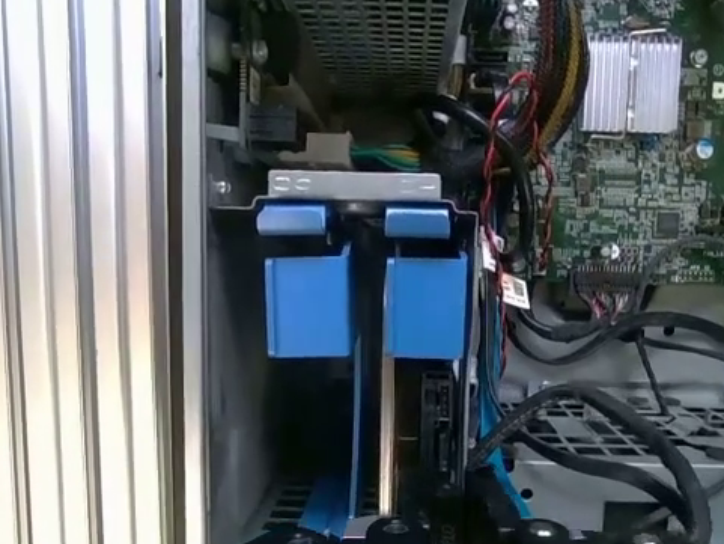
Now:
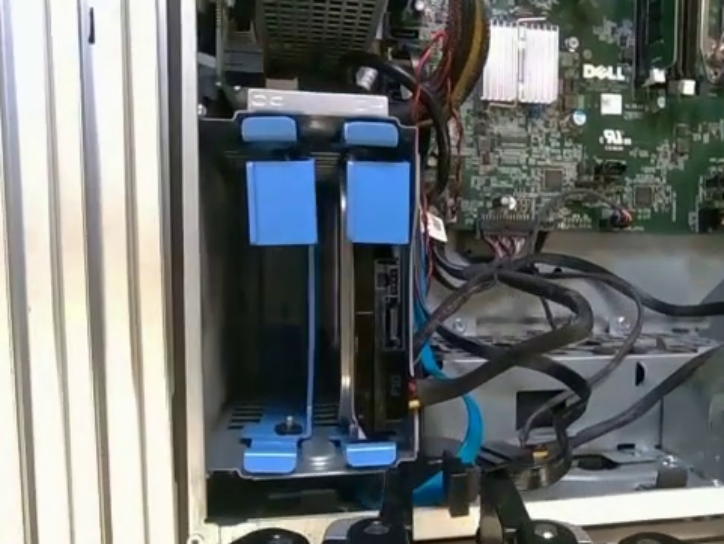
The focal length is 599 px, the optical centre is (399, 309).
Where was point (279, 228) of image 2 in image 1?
[302, 338]
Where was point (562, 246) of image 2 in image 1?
[675, 301]
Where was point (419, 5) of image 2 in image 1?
[508, 22]
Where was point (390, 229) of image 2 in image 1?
[439, 341]
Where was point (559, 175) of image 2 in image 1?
[675, 218]
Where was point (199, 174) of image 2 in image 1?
[206, 278]
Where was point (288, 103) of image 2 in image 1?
[316, 186]
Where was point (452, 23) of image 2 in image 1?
[541, 54]
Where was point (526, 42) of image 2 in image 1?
[639, 60]
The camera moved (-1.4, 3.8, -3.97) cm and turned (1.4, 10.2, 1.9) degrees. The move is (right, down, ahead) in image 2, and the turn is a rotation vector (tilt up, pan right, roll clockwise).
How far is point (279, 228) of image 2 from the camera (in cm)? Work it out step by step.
Same point in image 1: (302, 338)
Lens distortion: small
With the camera's turn undone = (302, 338) rotated by (-1.4, -10.2, -1.9) degrees = (189, 360)
Disparity in y = 360 − 228 = 132 px
Pixels from centre = 360 − 309 = 51 px
Depth = (focal length × move down − pixels from centre × move ahead) / disparity = (599 × 3.8 − 51 × (-3.97)) / 132 = (2276.2 − (-202.47)) / 132 = 2478.67 / 132 = 18.8 cm
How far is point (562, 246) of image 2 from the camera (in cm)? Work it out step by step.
Same point in image 1: (675, 301)
Lens distortion: small
With the camera's turn undone = (675, 301) rotated by (-1.4, -10.2, -1.9) degrees = (554, 309)
Disparity in y = 309 − 246 = 63 px
Pixels from centre = 309 − 309 = 0 px
Depth = (focal length × move down − pixels from centre × move ahead) / disparity = (599 × 3.8 − 0 × (-3.97)) / 63 = (2276.2 − 0) / 63 = 2276.2 / 63 = 36.1 cm
